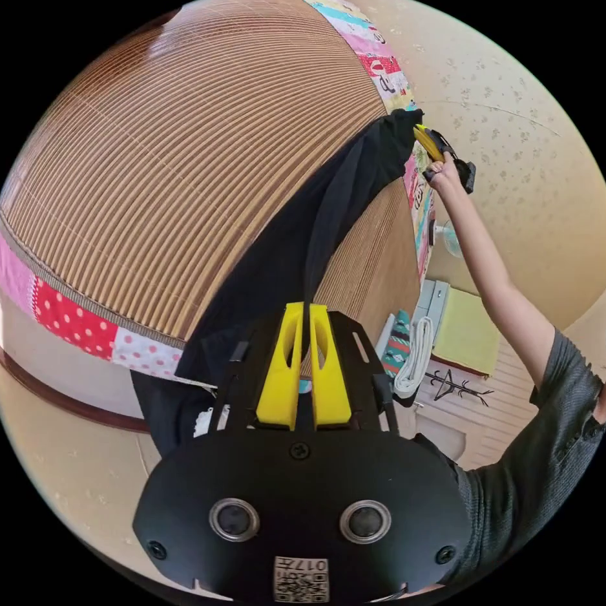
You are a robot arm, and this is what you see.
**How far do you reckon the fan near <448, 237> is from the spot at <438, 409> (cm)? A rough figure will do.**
214cm

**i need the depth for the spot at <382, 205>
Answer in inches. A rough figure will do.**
18in

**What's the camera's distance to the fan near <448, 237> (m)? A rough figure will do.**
1.08m

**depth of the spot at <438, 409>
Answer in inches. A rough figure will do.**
68in

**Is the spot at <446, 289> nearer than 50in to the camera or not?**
No

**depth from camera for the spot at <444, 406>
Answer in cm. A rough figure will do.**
171cm

